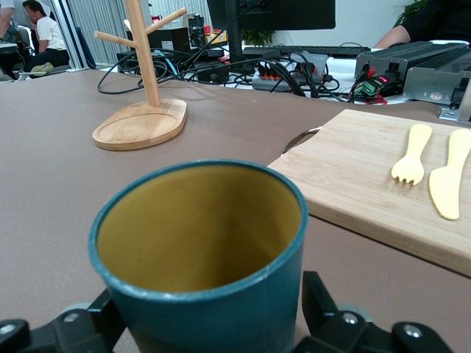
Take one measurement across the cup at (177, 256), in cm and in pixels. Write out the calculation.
Actual span: about 6.8 cm
Edge pixels: (90, 256), (301, 256)
Apparent span = 301 - 90 = 211 px
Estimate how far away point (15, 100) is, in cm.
70.3
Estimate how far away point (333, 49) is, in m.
0.990
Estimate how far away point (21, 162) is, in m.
0.386
